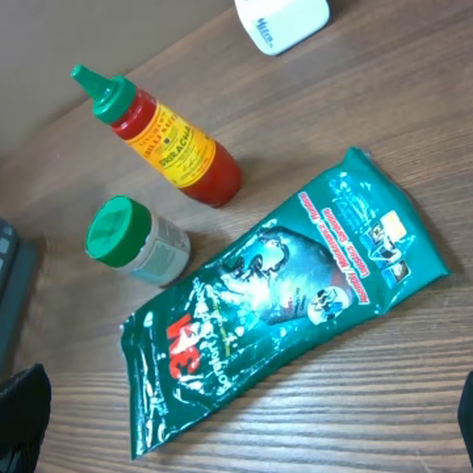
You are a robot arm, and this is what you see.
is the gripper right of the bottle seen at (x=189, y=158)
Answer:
yes
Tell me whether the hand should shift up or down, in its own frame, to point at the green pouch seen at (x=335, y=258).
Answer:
down
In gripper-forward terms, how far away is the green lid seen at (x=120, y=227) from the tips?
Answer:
10.9 inches
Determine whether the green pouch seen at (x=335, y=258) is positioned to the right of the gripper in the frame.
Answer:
yes
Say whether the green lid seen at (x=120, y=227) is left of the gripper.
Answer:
yes
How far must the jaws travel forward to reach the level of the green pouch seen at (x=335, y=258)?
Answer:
8.4 inches
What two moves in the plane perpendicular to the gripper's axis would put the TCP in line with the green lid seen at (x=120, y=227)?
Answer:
4.8 inches to the left; 3.2 inches down
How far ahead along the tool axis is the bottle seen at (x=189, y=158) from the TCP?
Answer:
12.1 inches
